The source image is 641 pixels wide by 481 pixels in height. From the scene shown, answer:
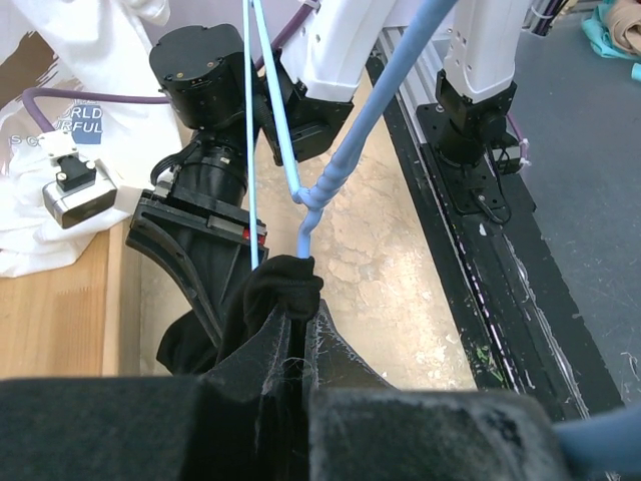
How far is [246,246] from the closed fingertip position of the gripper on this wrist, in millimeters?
161

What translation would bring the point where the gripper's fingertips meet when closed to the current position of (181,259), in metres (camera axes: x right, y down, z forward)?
(-0.096, -0.014, 0.134)

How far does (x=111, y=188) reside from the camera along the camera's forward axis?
0.280 m

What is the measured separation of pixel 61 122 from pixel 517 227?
0.586 metres

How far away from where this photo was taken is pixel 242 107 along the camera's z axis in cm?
30.0

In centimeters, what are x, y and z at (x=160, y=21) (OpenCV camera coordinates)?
(-18.3, -24.6, 42.7)

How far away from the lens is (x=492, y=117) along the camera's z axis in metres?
0.440

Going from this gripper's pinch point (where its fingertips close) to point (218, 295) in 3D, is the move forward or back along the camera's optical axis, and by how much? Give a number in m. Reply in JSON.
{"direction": "forward", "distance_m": 0.141}

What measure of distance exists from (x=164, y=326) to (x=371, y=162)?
1.147 ft

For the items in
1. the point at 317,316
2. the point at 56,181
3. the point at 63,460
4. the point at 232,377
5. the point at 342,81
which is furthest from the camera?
the point at 342,81

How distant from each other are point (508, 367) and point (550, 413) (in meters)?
0.060

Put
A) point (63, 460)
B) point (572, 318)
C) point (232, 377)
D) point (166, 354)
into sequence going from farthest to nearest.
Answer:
1. point (572, 318)
2. point (166, 354)
3. point (232, 377)
4. point (63, 460)

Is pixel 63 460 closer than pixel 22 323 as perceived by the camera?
Yes

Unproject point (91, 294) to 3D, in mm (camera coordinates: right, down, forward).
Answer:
(-275, 59, 454)

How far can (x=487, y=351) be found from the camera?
46.0 centimetres

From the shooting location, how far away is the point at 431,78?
0.644 meters

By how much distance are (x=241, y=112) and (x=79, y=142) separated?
11.02 inches

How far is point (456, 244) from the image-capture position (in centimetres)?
51.3

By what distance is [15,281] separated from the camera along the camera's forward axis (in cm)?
45.7

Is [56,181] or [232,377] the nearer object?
[232,377]

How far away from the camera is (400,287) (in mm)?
479

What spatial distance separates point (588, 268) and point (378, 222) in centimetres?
27.3

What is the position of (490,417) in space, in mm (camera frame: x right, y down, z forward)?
(14, 14, 32)

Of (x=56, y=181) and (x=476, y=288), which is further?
(x=476, y=288)

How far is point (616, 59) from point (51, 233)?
3.017ft

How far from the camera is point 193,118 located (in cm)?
29.0

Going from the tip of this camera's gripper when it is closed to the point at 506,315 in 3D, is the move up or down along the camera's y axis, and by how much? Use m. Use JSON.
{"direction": "down", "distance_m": 0.060}
